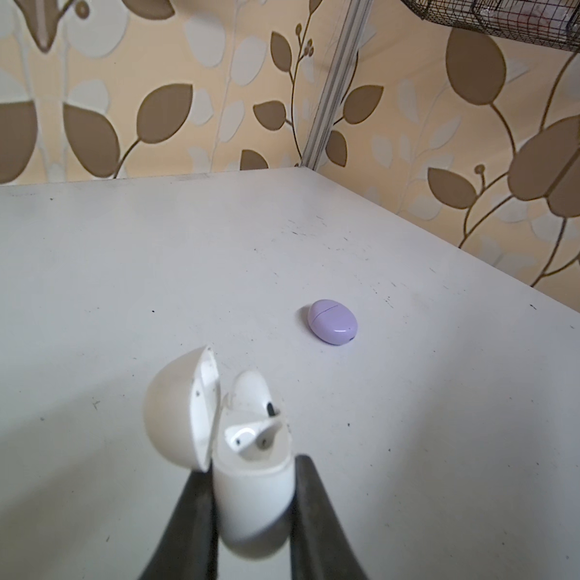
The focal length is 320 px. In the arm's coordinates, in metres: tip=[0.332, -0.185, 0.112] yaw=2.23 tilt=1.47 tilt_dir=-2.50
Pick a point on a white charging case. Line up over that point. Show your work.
White charging case: pixel (253, 506)
Spot straight below the gripper: (253, 476)
Gap right in the picture: about -0.004 m
Gap up in the picture: about -0.015 m
Picture right, in the arm's axes = (cos(yaw), sin(yaw)) = (cos(2.23), sin(2.23)) = (-0.612, 0.790)
Picture up, in the arm's axes = (-sin(yaw), cos(yaw)) = (-0.790, -0.612)
Move = gap right * picture right + gap up * picture up = -0.004 * (-0.612, 0.790) + (-0.015) * (-0.790, -0.612) = (0.014, 0.006) m
Goal = tip + move = (0.332, -0.185) + (0.014, 0.006) = (0.346, -0.179) m
Distance to move = sqrt(0.014^2 + 0.006^2) = 0.015 m
Lined up before moving (within 0.02 m)? 0.015 < 0.02, so yes
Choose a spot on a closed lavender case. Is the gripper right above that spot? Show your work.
Closed lavender case: pixel (333, 323)
Spot straight below the gripper: (253, 476)
Gap right in the picture: about 0.096 m
Gap up in the picture: about 0.189 m
Picture right, in the arm's axes = (cos(yaw), sin(yaw)) = (cos(2.23), sin(2.23)) = (-0.612, 0.790)
Picture up, in the arm's axes = (-sin(yaw), cos(yaw)) = (-0.790, -0.612)
Move = gap right * picture right + gap up * picture up = 0.096 * (-0.612, 0.790) + 0.189 * (-0.790, -0.612) = (-0.208, -0.040) m
Goal = tip + move = (0.332, -0.185) + (-0.208, -0.040) = (0.124, -0.225) m
Distance to move = sqrt((-0.208)^2 + (-0.040)^2) = 0.212 m
Lined up (within 0.02 m)? 0.212 >= 0.02, so no
